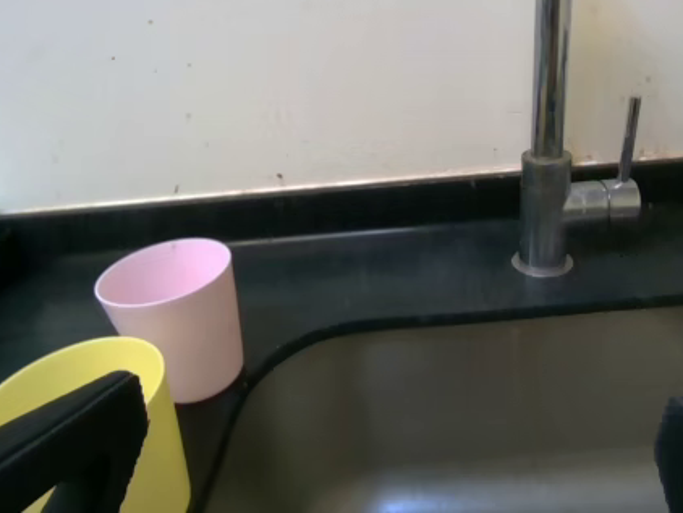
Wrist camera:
**After mirroring the image left-to-right, which would appear higher, the yellow cup at (76, 364) or the pink cup at (170, 280)?**
The pink cup

**Turned upside down, would this picture show the yellow cup at (76, 364) on the gripper's right?**
Yes

**Is the pink cup at (170, 280) closer to the image's right edge than to its left edge?**
No

